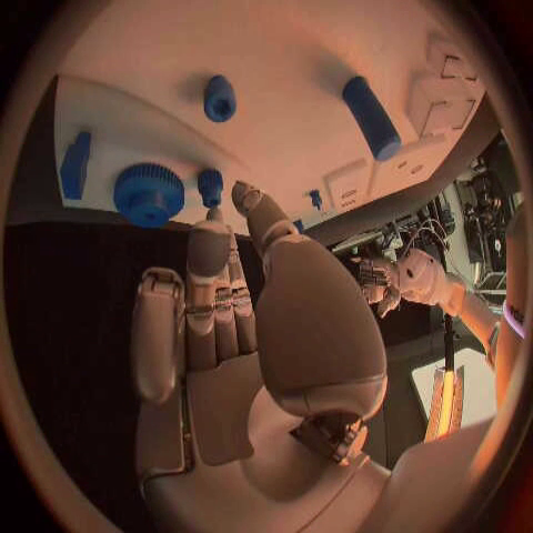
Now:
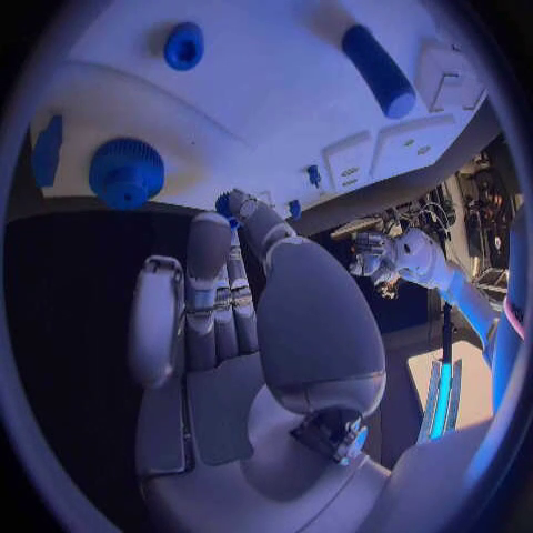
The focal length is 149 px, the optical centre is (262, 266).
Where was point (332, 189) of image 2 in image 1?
[333, 210]
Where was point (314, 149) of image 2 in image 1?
[316, 176]
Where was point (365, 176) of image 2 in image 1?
[363, 196]
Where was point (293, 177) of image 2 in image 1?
[297, 200]
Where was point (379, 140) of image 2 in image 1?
[374, 166]
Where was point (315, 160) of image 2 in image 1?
[317, 185]
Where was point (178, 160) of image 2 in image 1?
[197, 185]
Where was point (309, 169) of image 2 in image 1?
[311, 193]
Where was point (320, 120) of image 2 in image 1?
[322, 153]
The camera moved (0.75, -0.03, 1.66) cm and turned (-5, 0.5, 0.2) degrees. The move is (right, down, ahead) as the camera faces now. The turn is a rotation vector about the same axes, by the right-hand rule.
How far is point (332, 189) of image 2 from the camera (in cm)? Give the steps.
Same point in image 1: (333, 210)
Lens distortion: too large to triangulate
Depth by eye ≈ 22.9 cm
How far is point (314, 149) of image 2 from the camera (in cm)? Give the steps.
Same point in image 1: (316, 176)
Lens distortion: too large to triangulate
Depth by eye ≈ 12.7 cm
